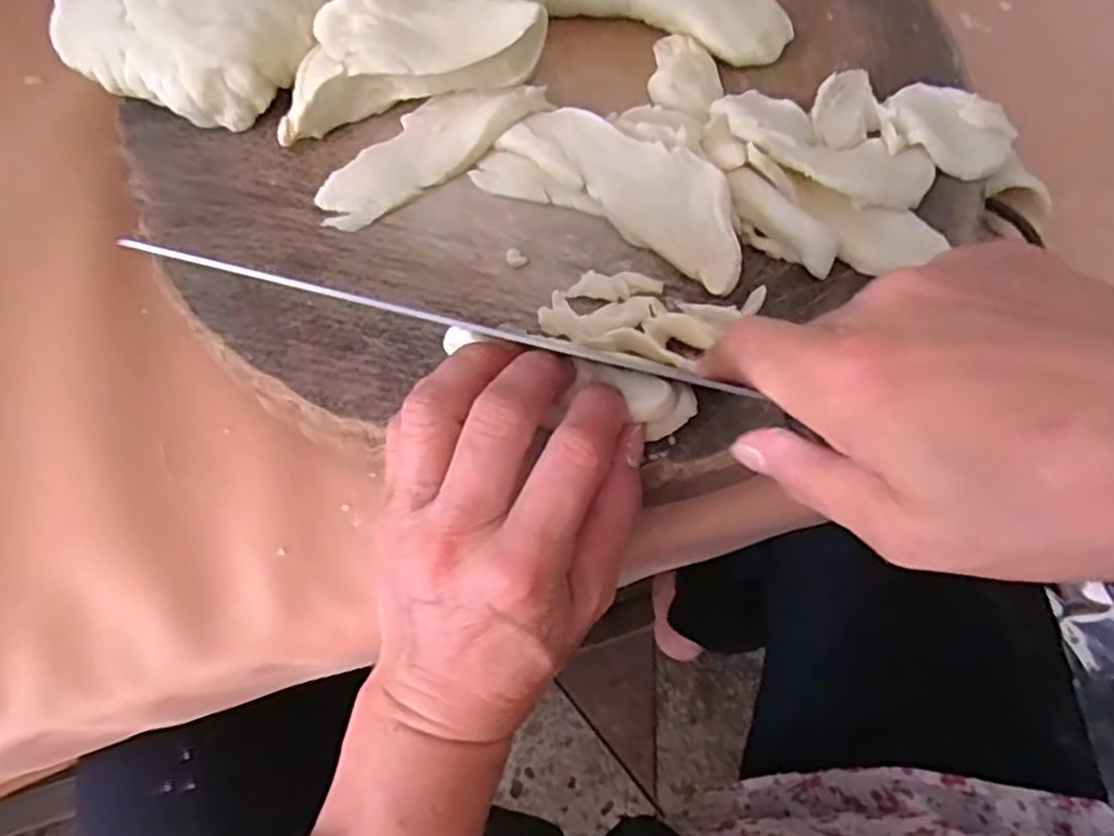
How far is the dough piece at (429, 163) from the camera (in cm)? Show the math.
Endpoints: (323, 223), (543, 86)
Real size: about 10.2 cm
Size in the image = sqrt((543 - 323)^2 + (223 - 86)^2) = 259 px
Focal length: about 740 px
Distance = focal length * real size / size in the image = 740 * 10.2 / 259 = 29.1 cm
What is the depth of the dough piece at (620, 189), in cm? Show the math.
Endpoints: (512, 126), (742, 269)
Real size: about 10.3 cm
Size in the image = sqrt((742 - 512)^2 + (269 - 126)^2) = 271 px
Distance = focal length * real size / size in the image = 740 * 10.3 / 271 = 28.1 cm
